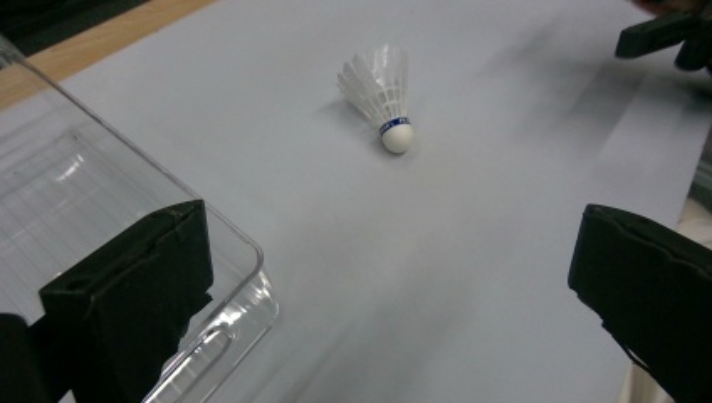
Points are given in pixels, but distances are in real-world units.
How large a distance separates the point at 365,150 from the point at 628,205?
20.9 centimetres

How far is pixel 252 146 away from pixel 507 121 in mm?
225

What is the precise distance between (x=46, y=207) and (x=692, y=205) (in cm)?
48.8

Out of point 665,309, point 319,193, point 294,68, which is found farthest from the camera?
point 294,68

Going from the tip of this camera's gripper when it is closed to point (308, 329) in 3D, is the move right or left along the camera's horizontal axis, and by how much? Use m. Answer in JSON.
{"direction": "left", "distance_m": 0.039}

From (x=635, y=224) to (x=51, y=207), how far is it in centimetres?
33.6

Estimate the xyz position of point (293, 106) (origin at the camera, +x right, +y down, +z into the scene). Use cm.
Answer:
(-5.7, -8.6, 32.8)

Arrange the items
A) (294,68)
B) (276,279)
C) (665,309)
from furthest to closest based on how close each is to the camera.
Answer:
(294,68) → (276,279) → (665,309)

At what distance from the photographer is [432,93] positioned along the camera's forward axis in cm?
34.5

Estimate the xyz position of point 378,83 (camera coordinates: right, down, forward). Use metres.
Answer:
(0.018, -0.094, 0.288)

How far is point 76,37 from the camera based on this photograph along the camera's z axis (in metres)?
0.376

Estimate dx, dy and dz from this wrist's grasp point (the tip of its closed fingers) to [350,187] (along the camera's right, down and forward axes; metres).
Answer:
(-0.014, -0.019, 0.169)

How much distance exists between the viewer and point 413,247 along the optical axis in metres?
0.256

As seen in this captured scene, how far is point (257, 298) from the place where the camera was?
23.2 centimetres

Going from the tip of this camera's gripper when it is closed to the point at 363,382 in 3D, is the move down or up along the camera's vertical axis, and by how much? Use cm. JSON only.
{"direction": "down", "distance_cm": 9.6}

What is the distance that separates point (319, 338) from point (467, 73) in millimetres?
288

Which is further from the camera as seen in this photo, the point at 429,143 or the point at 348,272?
the point at 429,143

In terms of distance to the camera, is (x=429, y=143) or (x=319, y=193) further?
(x=429, y=143)

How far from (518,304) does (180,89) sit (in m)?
0.332

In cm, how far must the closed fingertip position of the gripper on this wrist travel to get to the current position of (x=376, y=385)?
13.7

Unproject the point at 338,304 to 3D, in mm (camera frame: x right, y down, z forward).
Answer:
(-11, 66, 233)

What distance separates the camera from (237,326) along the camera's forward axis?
22.2 cm

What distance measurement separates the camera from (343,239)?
25.8 centimetres

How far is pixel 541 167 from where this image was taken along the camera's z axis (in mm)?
299

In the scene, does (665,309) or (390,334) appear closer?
(665,309)

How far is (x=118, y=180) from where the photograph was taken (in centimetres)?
27.6

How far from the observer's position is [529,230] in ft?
0.875
